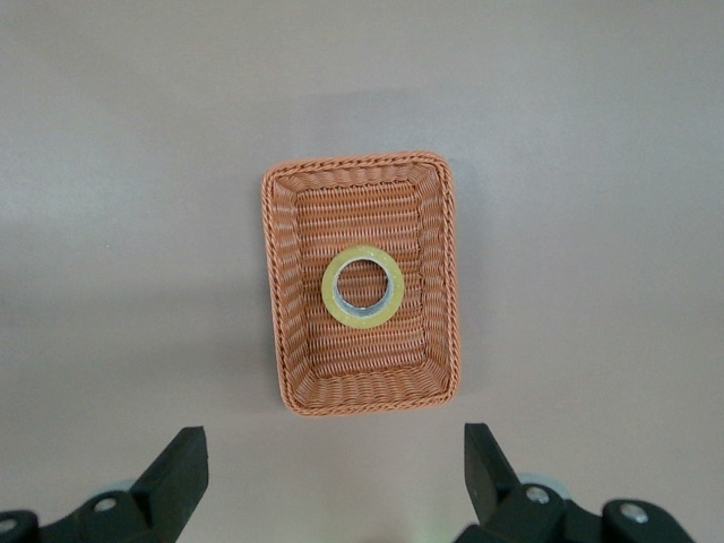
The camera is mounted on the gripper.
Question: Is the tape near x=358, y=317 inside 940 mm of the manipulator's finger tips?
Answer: yes

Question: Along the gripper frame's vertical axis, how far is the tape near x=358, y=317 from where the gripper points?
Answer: 49 mm down

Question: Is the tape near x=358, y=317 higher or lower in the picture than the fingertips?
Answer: higher

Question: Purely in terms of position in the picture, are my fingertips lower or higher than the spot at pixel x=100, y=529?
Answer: higher

